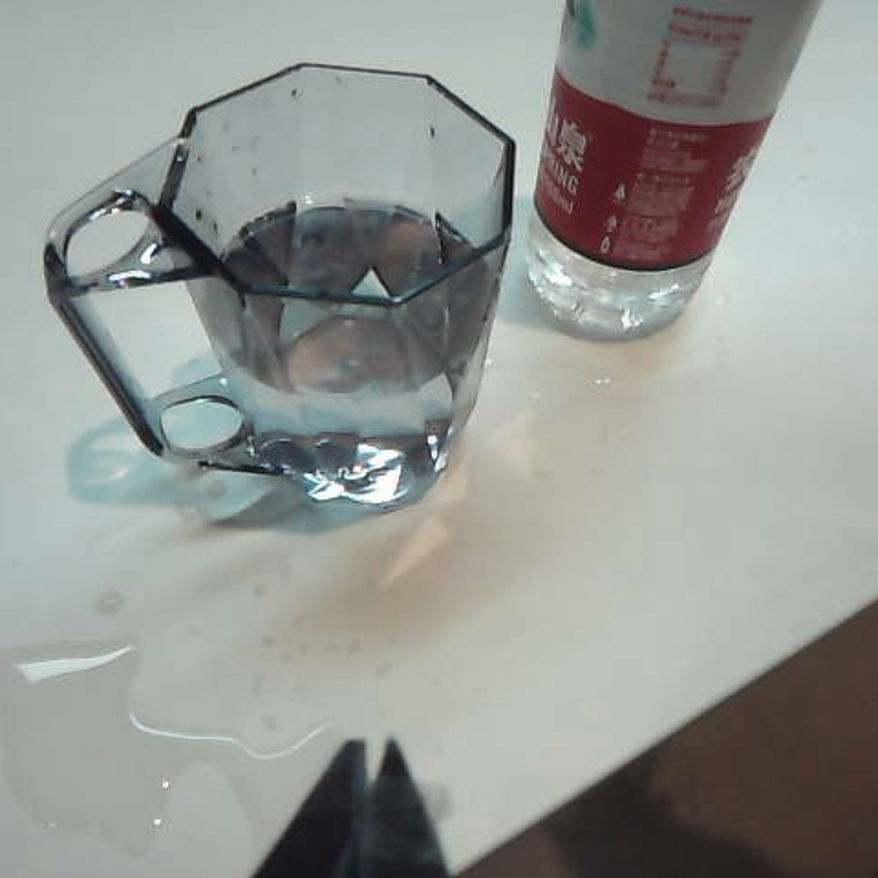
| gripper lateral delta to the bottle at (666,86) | 6.3 centimeters to the right |
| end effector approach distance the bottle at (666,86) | 17.1 centimeters |
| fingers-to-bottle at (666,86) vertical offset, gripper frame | 5.5 centimeters up |
